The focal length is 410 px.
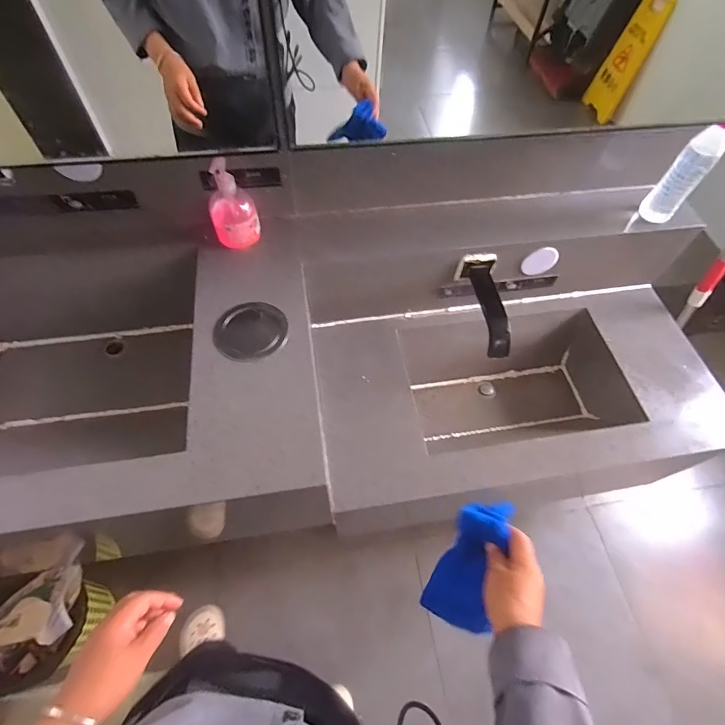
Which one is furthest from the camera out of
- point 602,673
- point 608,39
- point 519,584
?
point 608,39

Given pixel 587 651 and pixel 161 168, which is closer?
pixel 161 168

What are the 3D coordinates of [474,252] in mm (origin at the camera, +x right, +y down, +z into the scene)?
(235, -232, 869)

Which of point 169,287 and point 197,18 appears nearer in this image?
point 197,18

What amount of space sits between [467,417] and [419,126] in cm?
200.0

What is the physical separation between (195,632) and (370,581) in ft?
1.56

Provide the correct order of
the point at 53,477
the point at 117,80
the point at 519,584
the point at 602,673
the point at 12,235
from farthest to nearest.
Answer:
1. the point at 117,80
2. the point at 602,673
3. the point at 12,235
4. the point at 53,477
5. the point at 519,584

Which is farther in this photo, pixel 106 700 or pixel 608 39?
pixel 608 39

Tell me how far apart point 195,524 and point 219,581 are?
0.592 ft

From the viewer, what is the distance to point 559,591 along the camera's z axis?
51.78 inches

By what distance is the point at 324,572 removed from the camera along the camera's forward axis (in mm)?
1208

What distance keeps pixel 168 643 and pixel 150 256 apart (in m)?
1.06

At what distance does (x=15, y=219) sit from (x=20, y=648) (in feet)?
3.13

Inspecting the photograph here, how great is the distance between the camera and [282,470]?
61.3cm

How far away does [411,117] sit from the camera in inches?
94.61

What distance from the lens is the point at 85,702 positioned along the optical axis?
0.37 m

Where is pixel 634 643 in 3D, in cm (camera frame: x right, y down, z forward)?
(74.5, 77.0, 113.5)

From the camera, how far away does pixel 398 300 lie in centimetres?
102.1

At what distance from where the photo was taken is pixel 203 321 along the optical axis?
0.74m

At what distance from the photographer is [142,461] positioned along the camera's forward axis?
24.85 inches

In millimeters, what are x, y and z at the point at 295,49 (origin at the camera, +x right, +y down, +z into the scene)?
(-168, -785, 1037)

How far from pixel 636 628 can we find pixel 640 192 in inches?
44.93

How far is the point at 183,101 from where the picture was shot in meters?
0.93
